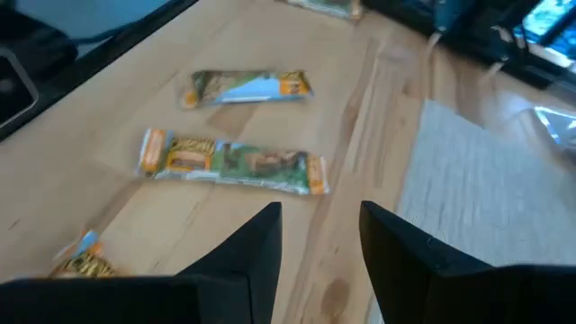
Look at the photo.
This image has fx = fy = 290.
Q: Does point (86, 222) appear closer to the camera than point (445, 229) in this picture?
A: yes
Q: How far is point (29, 182) from me, looking through this camera in centimeters? Number only.
A: 18.4
Q: Quick one: depth of point (448, 254) in centimeters? Number only.
A: 6.5
